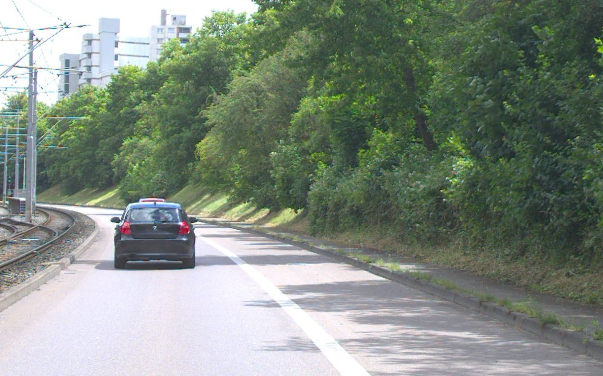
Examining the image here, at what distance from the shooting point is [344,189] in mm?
55380

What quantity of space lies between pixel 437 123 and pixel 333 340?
85.9 feet

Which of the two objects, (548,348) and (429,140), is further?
(429,140)

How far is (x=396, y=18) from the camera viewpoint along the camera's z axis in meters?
41.5

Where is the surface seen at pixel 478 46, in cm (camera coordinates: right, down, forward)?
(309, -246, 3003)

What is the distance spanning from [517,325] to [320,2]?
821 inches

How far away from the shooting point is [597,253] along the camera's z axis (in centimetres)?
2510

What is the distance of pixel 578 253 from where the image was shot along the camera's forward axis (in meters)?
26.0

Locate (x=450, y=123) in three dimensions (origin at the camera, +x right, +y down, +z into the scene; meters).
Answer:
(3.52, -1.53, 40.65)

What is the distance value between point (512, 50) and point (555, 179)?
3.16 m

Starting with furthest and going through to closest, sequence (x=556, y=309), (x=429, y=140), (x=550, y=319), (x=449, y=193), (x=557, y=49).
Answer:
(x=429, y=140) > (x=449, y=193) > (x=557, y=49) > (x=556, y=309) > (x=550, y=319)

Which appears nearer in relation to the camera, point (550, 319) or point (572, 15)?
point (550, 319)

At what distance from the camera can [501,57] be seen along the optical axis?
28.4 metres

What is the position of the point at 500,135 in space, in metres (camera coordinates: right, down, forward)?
(3.52, -0.91, 30.24)

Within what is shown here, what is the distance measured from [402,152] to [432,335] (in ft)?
94.1

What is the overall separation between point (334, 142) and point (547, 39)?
3234cm

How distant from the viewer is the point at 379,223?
51682mm

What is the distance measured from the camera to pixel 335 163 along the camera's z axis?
212 feet

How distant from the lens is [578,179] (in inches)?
1021

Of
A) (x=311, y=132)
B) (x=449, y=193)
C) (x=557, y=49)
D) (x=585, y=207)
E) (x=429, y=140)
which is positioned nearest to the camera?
(x=585, y=207)

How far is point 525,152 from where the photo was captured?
29658 mm

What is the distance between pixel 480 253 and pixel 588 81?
10863 mm
